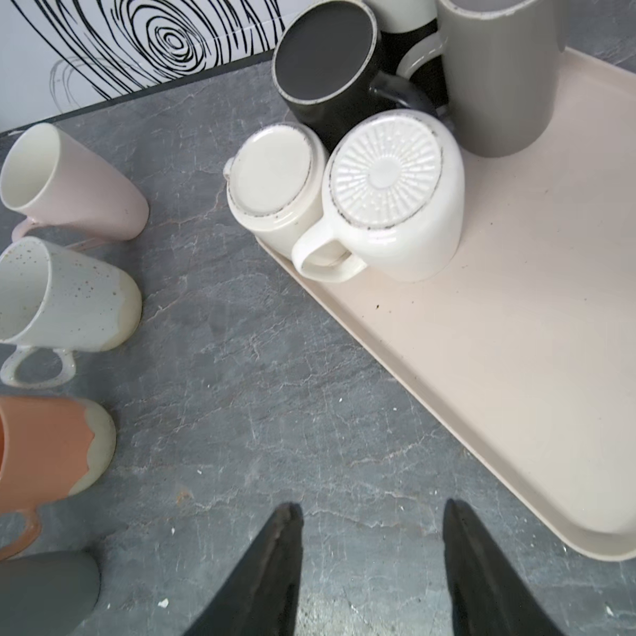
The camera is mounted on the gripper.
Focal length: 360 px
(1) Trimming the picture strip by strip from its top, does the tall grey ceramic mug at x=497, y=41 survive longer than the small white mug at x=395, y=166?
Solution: No
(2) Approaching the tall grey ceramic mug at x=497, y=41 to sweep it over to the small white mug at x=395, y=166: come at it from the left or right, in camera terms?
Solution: Right
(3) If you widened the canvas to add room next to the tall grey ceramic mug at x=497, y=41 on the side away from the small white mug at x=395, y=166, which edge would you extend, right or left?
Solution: Right
